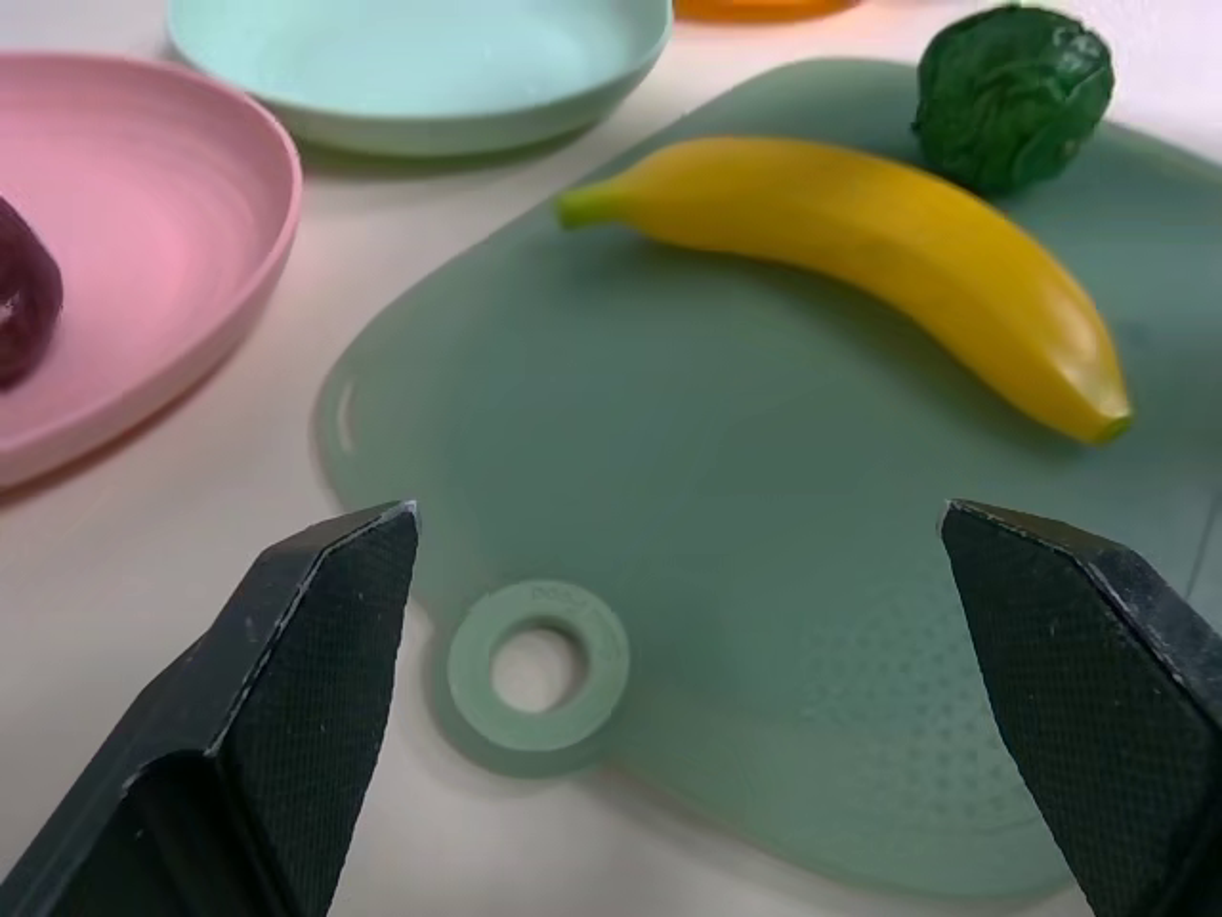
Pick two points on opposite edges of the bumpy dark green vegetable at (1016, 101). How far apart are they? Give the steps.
Physical size ~ 5.9 cm
Opposite edges: (922, 54), (1088, 137)
Size in the image = sqrt((1088 - 922)**2 + (137 - 54)**2) = 186 px
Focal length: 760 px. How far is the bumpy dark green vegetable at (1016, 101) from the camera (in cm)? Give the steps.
Depth = focal length * physical size / size in the image = 760 * 5.9 / 186 = 24.1 cm
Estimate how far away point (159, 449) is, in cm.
18.3
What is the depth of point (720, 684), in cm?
14.5
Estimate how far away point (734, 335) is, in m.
0.209
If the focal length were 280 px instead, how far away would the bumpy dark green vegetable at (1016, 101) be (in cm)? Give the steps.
Depth = focal length * physical size / size in the image = 280 * 5.9 / 186 = 8.9 cm
